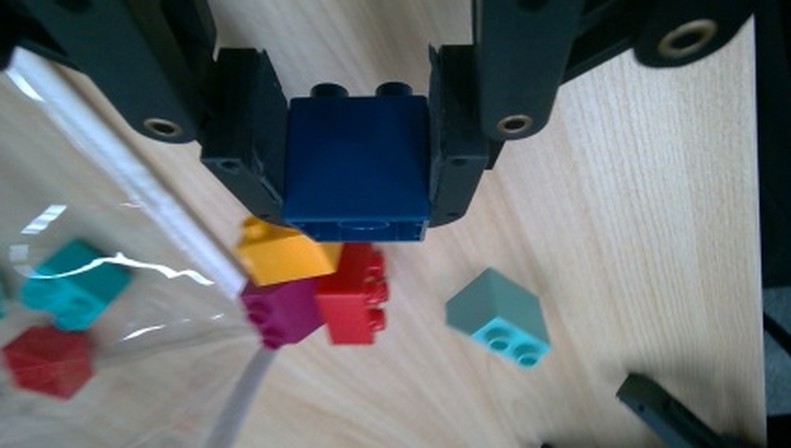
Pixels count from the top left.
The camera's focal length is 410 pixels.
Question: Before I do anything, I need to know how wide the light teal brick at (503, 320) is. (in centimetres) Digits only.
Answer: 4.3

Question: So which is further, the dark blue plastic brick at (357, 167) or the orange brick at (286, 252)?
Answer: orange brick

